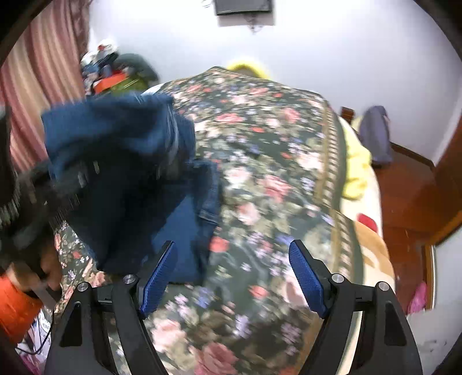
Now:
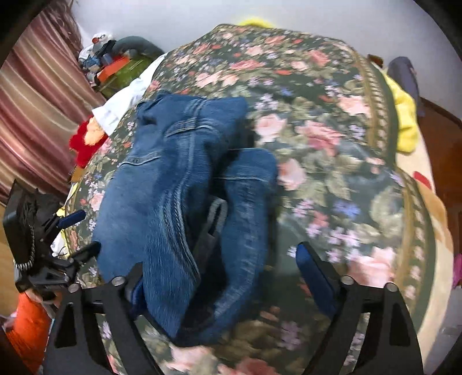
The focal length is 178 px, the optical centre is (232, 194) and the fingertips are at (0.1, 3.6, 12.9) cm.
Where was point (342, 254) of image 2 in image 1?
[281, 270]
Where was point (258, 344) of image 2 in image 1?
[220, 331]
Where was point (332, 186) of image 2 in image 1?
[278, 224]
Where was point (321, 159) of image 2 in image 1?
[272, 204]
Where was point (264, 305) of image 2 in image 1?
[223, 300]
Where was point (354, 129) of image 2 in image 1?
[305, 181]
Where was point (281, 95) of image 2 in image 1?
[250, 152]
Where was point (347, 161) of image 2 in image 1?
[291, 207]
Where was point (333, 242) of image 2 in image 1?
[274, 261]
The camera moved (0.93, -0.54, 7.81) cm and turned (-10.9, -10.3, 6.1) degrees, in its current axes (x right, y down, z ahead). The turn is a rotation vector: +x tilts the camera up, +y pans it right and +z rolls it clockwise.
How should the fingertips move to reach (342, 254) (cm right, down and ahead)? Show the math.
Same point in image 1: (281, 270)
Lens distortion: too large to triangulate
Depth by eye ~ 13.4 cm
Right of the camera ~ 10.1 cm
Down from the camera ~ 5.5 cm
From the fingertips = (right, down, depth) - fingertips = (10.1, 5.5, 13.4) - (0.1, 3.6, 12.9) = (10.0, 1.9, 0.5) cm
Between the fingers? no
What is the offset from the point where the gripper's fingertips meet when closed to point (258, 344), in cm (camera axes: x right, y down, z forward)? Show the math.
Same point in image 1: (220, 331)
Lens distortion: too large to triangulate
Depth by eye ~ 11.7 cm
Right of the camera ~ 2.3 cm
Down from the camera ~ 13.6 cm
From the fingertips = (right, down, depth) - fingertips = (2.3, 13.6, 11.7) - (0.1, 3.6, 12.9) = (2.2, 10.0, -1.2) cm
Between the fingers? no
